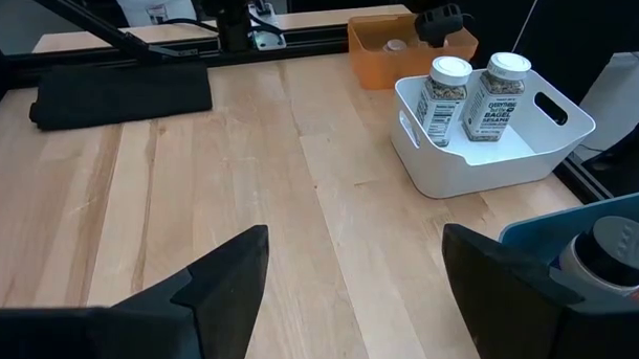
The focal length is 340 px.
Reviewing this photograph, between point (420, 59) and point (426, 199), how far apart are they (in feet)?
0.805

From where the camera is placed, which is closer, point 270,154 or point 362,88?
point 270,154

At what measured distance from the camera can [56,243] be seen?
0.349 m

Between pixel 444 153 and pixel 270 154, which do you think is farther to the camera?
pixel 270 154

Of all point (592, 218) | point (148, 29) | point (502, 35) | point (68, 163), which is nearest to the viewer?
point (592, 218)

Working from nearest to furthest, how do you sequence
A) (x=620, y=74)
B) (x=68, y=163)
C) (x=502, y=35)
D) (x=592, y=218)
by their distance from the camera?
(x=592, y=218), (x=68, y=163), (x=502, y=35), (x=620, y=74)

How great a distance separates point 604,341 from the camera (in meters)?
0.050

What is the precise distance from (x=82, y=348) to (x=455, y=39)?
2.053 feet

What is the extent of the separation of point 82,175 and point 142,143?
0.079 meters

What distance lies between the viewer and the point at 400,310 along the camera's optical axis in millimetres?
307

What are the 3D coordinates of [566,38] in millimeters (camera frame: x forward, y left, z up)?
(1420, -1052, 603)

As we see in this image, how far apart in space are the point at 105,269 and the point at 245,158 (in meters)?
0.192

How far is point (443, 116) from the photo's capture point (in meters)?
0.407

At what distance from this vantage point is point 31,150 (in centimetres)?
44.0

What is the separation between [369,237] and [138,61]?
46.7 centimetres

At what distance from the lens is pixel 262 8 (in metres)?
0.636

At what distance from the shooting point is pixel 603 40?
4.791 ft

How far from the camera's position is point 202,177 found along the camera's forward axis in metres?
0.411

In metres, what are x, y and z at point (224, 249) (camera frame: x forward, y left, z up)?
(0.085, 0.024, -0.018)

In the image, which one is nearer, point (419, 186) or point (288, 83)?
point (419, 186)

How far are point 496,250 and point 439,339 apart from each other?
0.810 feet

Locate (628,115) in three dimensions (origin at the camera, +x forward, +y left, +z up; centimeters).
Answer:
(187.7, -174.3, 36.1)

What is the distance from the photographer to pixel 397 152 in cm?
43.3
